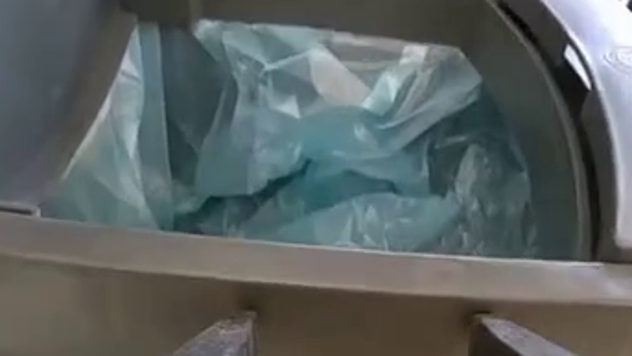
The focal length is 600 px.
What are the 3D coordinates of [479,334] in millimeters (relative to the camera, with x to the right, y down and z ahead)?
(27, 26, 97)

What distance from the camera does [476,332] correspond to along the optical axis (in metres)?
0.099

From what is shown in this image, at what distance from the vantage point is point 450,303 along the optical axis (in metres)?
0.111

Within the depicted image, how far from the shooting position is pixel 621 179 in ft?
0.454

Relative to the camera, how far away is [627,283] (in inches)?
4.62

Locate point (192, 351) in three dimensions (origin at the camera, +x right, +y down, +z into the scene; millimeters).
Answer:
(-18, 25, 83)

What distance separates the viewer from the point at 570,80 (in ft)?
0.585

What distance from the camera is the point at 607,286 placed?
0.380ft

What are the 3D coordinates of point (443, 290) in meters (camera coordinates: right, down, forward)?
(0.024, 0.021, 0.111)

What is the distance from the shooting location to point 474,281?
0.372 feet

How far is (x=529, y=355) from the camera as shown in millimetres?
82

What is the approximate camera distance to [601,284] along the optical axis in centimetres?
11.6
